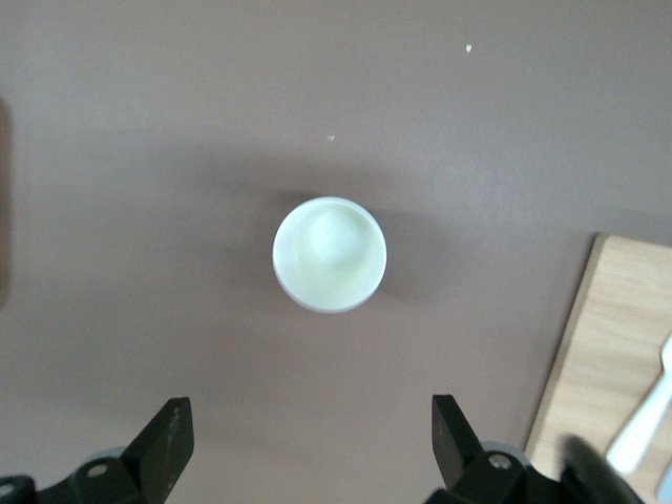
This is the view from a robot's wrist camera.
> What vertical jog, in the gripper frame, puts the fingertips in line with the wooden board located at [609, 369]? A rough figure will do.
Down by 5cm
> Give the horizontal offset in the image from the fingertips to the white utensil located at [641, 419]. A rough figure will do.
Right by 26cm
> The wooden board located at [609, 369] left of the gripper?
No
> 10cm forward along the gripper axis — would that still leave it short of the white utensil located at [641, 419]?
Yes
